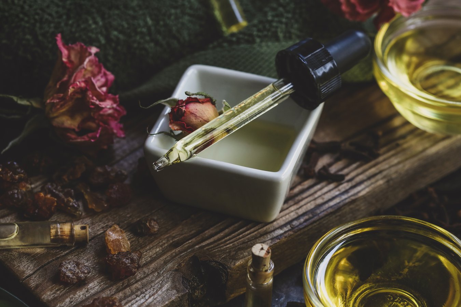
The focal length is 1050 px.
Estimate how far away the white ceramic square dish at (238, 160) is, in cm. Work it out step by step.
Opposite edges: (159, 115), (297, 172)
True span ~ 5.7 cm
Span in the image = sqrt((297 - 159)**2 + (172 - 115)**2) = 149 px
Distance = focal length * true span / span in the image = 1050 * 5.7 / 149 = 40.2 cm
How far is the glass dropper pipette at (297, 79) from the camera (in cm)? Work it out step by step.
Opposite edges: (154, 169), (370, 40)
True span ~ 9.5 cm
Span in the image = sqrt((370 - 154)**2 + (169 - 40)**2) = 252 px
Distance = focal length * true span / span in the image = 1050 * 9.5 / 252 = 39.6 cm
